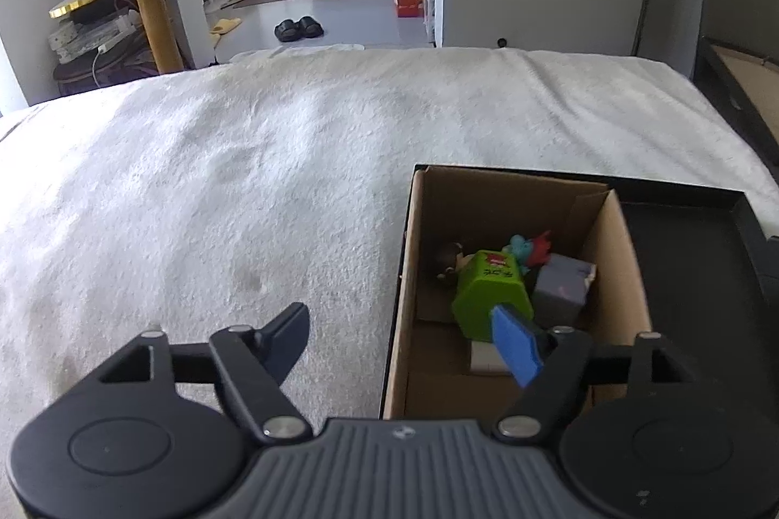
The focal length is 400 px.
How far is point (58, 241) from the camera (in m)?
0.39
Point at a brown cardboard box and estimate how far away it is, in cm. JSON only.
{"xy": [477, 208], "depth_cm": 30.2}
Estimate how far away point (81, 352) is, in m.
0.28
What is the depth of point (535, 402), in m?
0.07
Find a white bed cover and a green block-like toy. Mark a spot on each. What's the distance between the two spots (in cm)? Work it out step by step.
White bed cover: at (202, 201), depth ≈ 42.3 cm
Green block-like toy: at (489, 281), depth ≈ 25.2 cm
Offset across the image ≈ 29.2 cm
Depth offset = 42.3 − 25.2 = 17.1 cm
Total distance = √(offset across the image² + depth offset²) = √(29.2² + 17.1²) = 33.8 cm
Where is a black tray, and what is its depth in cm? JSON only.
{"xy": [699, 242], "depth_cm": 34.6}
